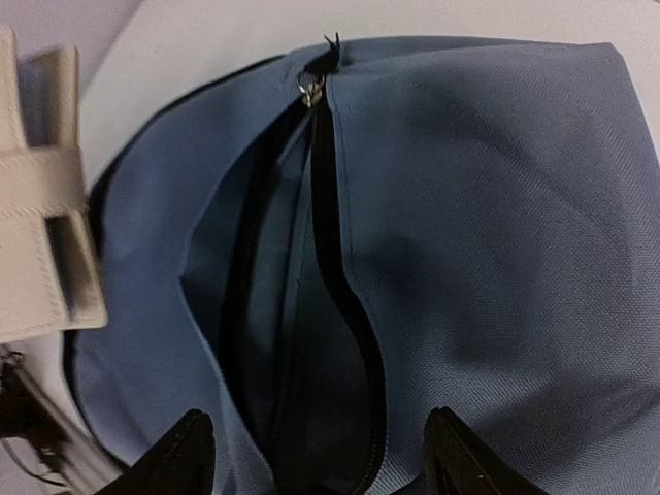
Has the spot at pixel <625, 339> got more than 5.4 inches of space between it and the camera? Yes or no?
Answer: No.
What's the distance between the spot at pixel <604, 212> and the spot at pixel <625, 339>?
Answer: Approximately 1.7 inches.
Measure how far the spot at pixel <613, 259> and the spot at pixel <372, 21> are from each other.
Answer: Approximately 13.6 inches.
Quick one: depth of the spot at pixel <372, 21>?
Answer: Approximately 12.9 inches.
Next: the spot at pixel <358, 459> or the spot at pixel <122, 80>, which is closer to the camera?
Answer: The spot at pixel <358, 459>.
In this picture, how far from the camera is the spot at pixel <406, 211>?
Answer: Approximately 5.0 inches.
